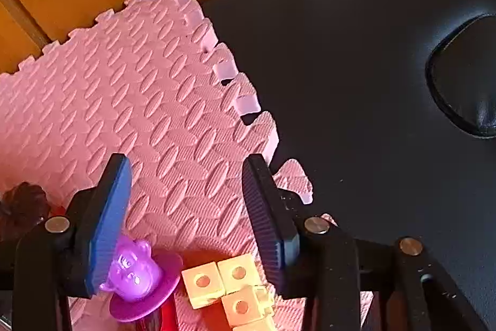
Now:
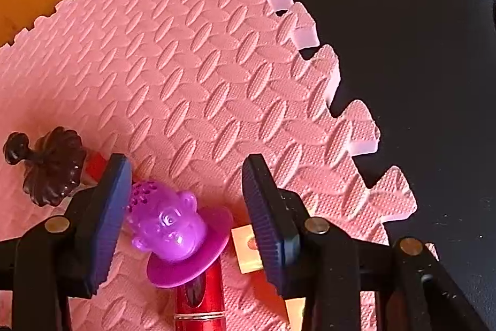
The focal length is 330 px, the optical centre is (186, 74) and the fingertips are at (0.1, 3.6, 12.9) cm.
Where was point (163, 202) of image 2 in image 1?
[122, 247]
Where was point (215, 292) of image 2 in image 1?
[171, 325]
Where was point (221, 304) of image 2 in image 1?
out of view
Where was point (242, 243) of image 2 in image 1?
[192, 282]
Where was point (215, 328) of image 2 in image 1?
out of view
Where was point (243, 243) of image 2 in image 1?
[193, 282]
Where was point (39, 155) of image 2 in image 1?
[7, 207]
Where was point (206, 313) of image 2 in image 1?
out of view
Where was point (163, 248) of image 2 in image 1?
[123, 288]
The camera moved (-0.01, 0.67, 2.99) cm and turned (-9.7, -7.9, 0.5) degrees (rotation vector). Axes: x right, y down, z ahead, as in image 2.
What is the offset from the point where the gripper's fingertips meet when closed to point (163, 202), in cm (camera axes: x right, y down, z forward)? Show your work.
In image 1: (122, 247)
Lens distortion: too large to triangulate
Depth by eye ≈ 14.8 cm
Right of the camera ≈ -1.1 cm
Down from the camera ≈ 6.1 cm
From the fingertips = (right, down, depth) - fingertips = (-1.1, 6.1, 14.8) - (0.1, 3.6, 12.9) = (-1.2, 2.5, 1.9) cm
Between the fingers? no
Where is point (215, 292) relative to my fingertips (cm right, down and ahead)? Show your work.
In image 1: (171, 325)
Lens distortion: too large to triangulate
Depth by eye ≈ 13.9 cm
Right of the camera ≈ 1.5 cm
Down from the camera ≈ 11.0 cm
From the fingertips = (right, down, depth) - fingertips = (1.5, 11.0, 13.9) - (0.1, 3.6, 12.9) = (1.4, 7.4, 1.0) cm
Between the fingers? no
